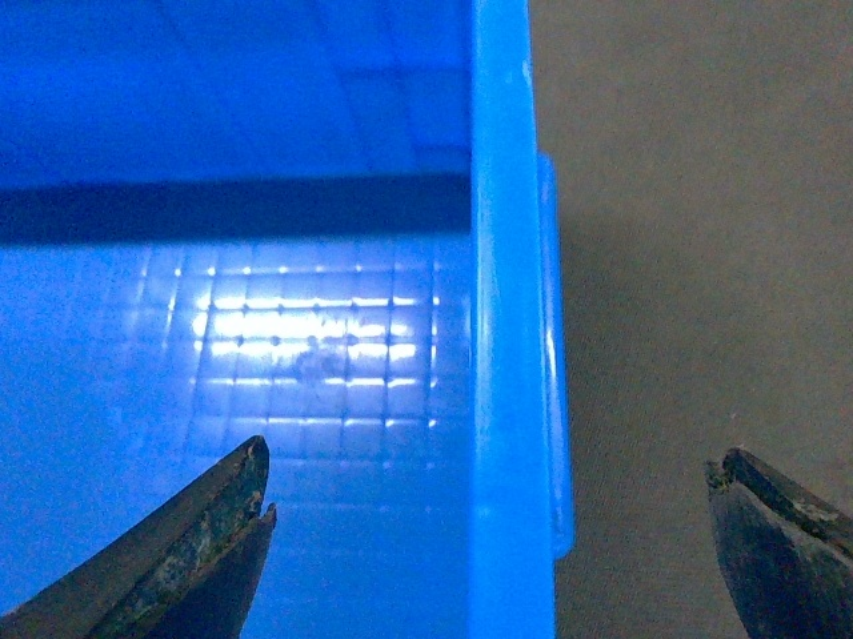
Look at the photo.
- Forward distance along the gripper's pointing direction, fingertips to the box near [280, 209], in cm?
= 24
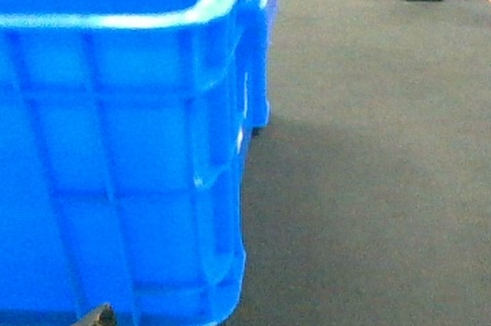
- Forward distance along the gripper's pointing direction, fingertips to the box near [55, 102], in cm?
= 13
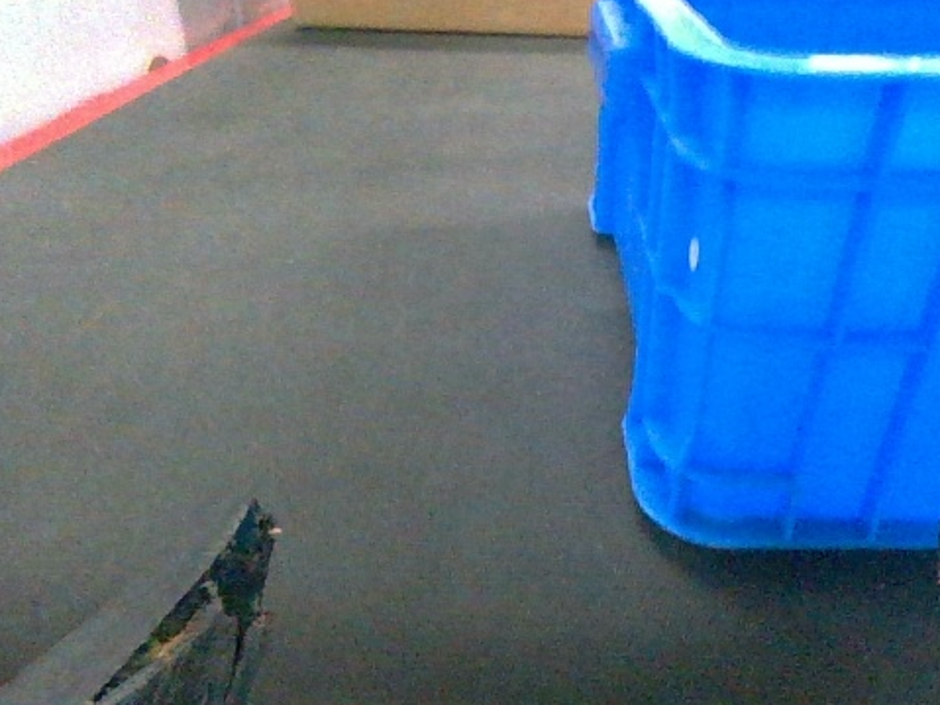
- Forward distance along the gripper's pointing direction, fingertips to the box near [872, 195], in cm?
= 13
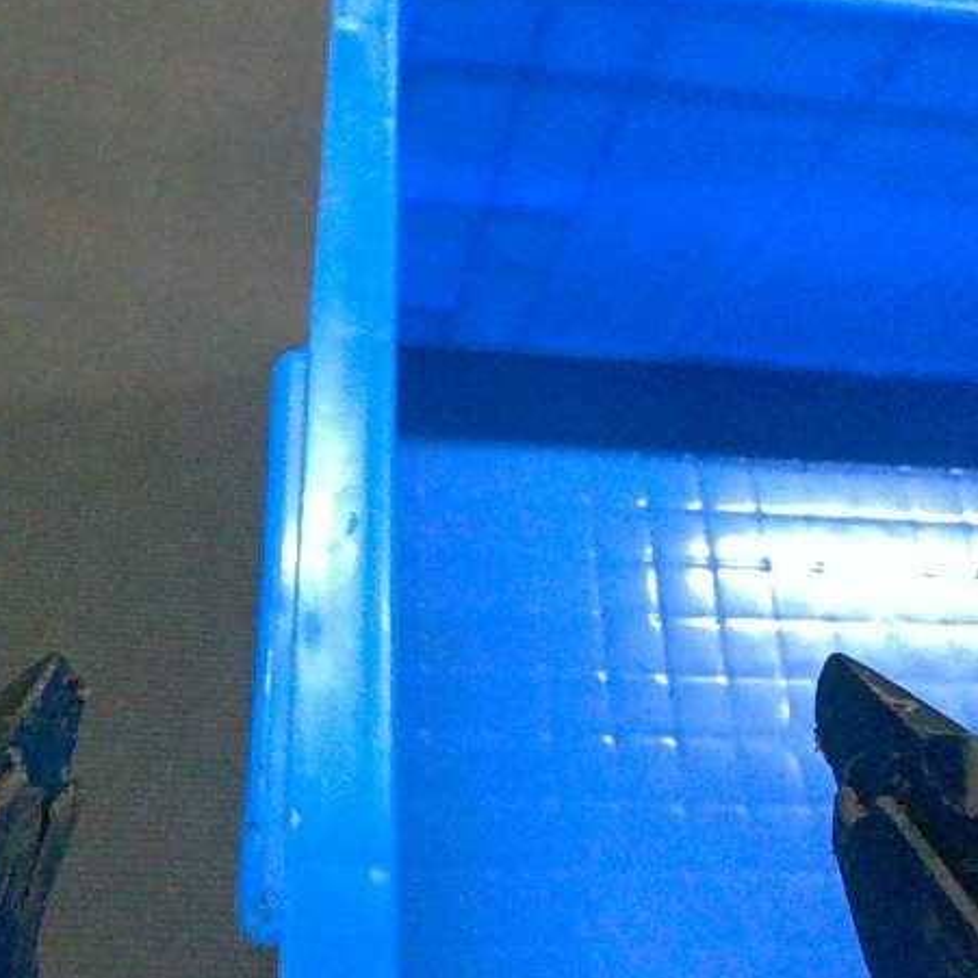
- Forward distance along the gripper's pointing direction, fingertips to the box near [662, 408], in cm?
= 24
